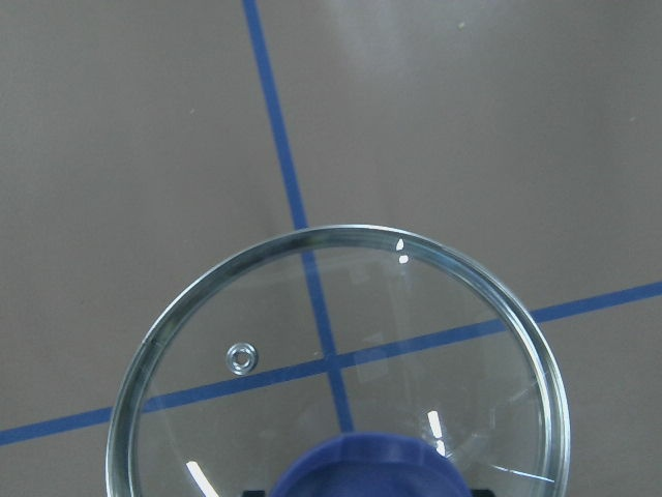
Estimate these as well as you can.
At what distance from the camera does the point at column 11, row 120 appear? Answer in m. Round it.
0.35
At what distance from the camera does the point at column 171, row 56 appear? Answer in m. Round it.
0.36
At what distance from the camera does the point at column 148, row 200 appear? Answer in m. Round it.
0.35
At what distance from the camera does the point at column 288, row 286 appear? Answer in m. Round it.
0.35
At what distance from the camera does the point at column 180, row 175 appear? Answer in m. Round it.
0.35
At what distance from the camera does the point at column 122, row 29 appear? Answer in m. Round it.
0.36
